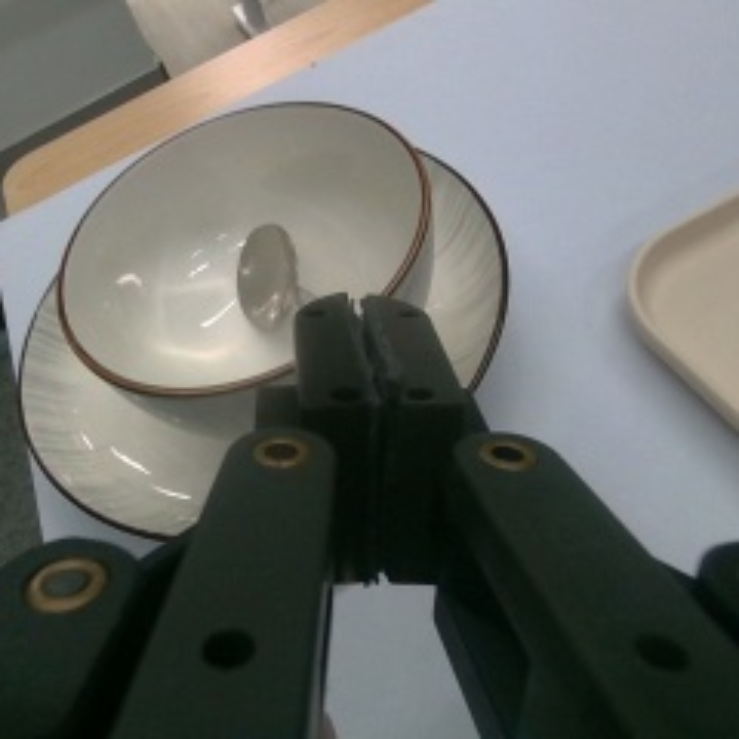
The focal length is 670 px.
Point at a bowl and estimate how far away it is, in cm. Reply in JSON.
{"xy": [309, 167], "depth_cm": 22.7}
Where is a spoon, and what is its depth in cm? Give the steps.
Position in the image: (269, 257)
Edge pixels: (269, 226), (269, 327)
Size in the image = 327 − 226 = 101 px
Real size ≈ 3.5 cm
Depth = focal length × real size / size in the image = 670 × 3.5 / 101 = 23.2 cm
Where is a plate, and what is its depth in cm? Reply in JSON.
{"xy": [127, 448], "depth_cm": 23.1}
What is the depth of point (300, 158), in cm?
22.8
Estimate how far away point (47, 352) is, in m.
0.26
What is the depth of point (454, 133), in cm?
30.5
